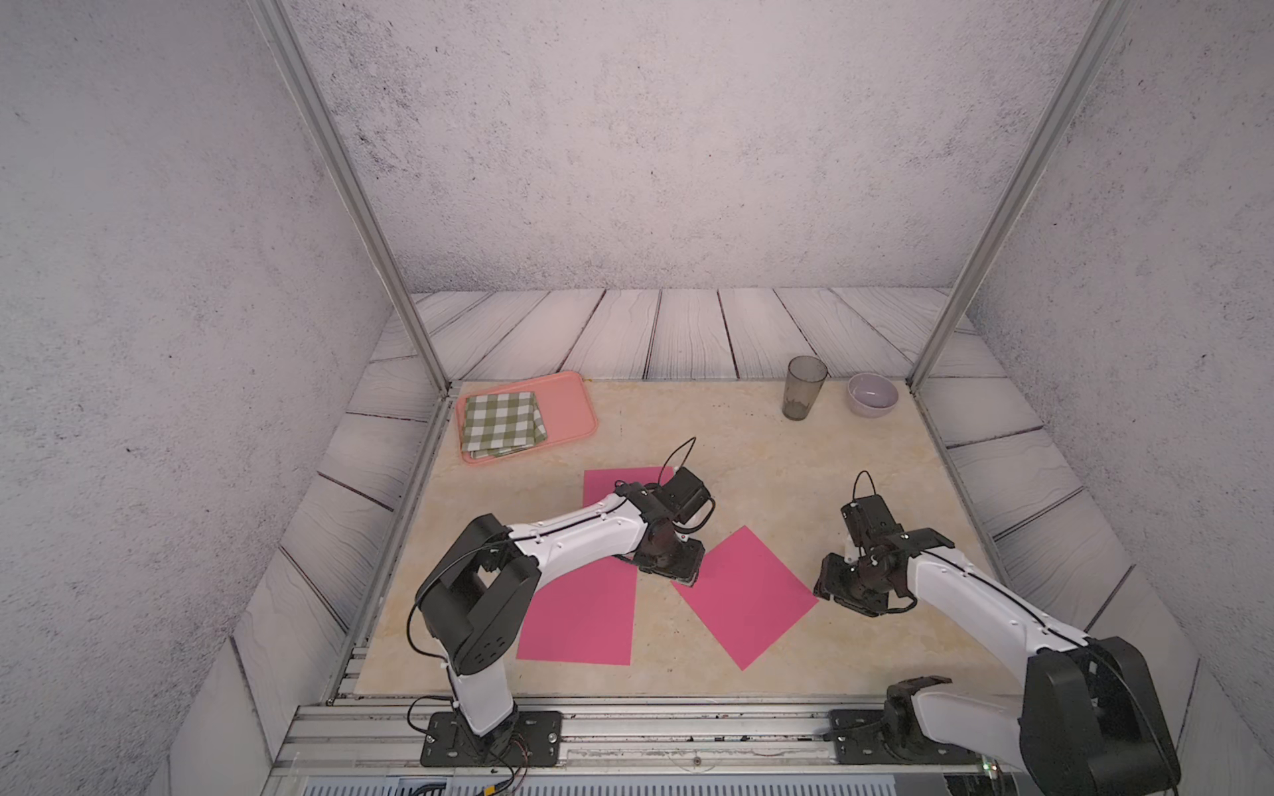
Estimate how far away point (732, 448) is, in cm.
111.7
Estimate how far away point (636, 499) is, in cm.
64.8
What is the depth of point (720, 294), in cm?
110.0
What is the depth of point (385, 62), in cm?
77.4
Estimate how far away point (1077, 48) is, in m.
0.76
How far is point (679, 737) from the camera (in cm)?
76.0
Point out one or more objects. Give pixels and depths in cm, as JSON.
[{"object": "grey translucent cup", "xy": [806, 375], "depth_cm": 106.7}, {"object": "green checkered cloth", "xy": [494, 424], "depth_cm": 114.4}, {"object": "pink plastic tray", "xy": [565, 410], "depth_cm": 117.5}, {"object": "lilac bowl", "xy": [868, 395], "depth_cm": 116.3}]
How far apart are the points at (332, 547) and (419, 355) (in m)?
0.49
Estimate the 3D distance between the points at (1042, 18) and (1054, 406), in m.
0.59
